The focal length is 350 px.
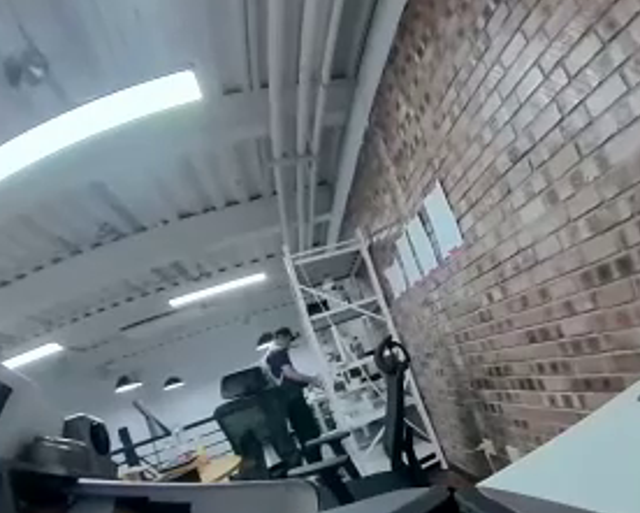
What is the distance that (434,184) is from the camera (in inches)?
56.97

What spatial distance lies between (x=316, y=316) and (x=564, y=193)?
203.2 centimetres

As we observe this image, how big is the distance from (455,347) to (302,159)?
1752mm

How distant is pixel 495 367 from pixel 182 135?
90.48 inches

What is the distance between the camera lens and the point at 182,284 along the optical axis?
14.977ft

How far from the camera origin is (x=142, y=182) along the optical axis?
10.003 ft

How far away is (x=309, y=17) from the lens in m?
1.52

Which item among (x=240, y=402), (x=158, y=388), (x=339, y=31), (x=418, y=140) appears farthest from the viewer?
(x=158, y=388)

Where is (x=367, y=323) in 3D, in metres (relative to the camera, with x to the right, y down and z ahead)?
(0.366, 0.538, 2.797)

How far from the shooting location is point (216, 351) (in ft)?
13.96

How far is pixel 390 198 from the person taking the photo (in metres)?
2.02

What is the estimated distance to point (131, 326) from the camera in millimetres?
4397

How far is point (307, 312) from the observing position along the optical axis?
2564mm

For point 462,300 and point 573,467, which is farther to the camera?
point 462,300

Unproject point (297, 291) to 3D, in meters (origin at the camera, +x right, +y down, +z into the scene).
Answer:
(-0.162, 0.246, 2.594)

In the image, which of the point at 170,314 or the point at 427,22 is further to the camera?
the point at 170,314

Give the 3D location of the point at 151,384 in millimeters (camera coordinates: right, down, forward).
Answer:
(-2124, 1453, 4235)

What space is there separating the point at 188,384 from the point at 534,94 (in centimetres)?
445.3

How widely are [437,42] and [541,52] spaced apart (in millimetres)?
562

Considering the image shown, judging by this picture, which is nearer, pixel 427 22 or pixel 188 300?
pixel 427 22

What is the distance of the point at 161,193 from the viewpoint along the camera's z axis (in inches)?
128.83

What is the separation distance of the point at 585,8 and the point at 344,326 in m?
2.72

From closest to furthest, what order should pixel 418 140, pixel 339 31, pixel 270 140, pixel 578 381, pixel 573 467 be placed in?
pixel 573 467 < pixel 578 381 < pixel 418 140 < pixel 339 31 < pixel 270 140
